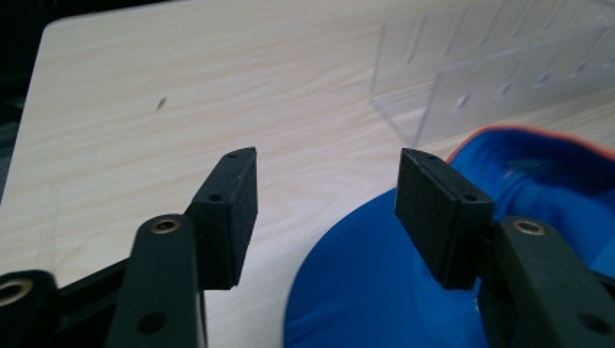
The spot at (184, 81): less than 0.2 metres from camera? Answer: no
The spot at (219, 268): less than 0.05 metres from camera? Answer: no
The spot at (224, 118): less than 0.2 metres from camera? Answer: no
The spot at (139, 22): less than 0.7 metres from camera? Answer: yes
The spot at (511, 45): less than 0.16 metres from camera? Answer: no
The spot at (358, 151): less than 0.2 metres from camera? Answer: no
Give the 3D distance separating the spot at (48, 99) and the spot at (224, 118). Answer: about 0.164 metres
